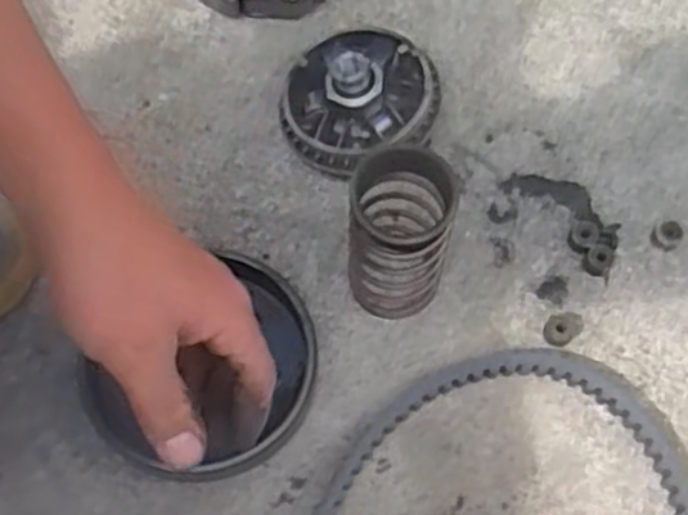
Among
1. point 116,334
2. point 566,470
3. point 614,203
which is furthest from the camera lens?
point 614,203

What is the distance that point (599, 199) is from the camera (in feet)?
1.943

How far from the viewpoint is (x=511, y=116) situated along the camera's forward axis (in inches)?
24.28

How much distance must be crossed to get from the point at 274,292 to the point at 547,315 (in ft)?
0.561

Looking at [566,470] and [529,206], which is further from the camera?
[529,206]

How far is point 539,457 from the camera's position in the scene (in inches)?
20.96

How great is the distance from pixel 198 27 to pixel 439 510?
0.366 metres

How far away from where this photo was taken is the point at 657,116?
2.021ft

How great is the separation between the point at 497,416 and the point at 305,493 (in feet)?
0.403

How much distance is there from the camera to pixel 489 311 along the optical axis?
22.33 inches

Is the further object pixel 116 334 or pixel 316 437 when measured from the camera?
pixel 316 437

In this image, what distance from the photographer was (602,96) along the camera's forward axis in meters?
0.620

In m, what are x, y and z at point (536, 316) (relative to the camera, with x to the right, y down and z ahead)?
(0.121, 0.037, 0.565)

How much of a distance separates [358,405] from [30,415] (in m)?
0.193

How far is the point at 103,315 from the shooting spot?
378 mm

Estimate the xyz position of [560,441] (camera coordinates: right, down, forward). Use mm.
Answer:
(129, 110, 536)

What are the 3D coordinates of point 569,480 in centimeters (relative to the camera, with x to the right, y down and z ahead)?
(13.2, 13.2, 52.7)

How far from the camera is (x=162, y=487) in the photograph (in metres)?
0.523

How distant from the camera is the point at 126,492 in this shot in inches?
20.55

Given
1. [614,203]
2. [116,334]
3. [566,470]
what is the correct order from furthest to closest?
[614,203] > [566,470] > [116,334]

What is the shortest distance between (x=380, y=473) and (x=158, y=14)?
353mm

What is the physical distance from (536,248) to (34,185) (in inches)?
12.87
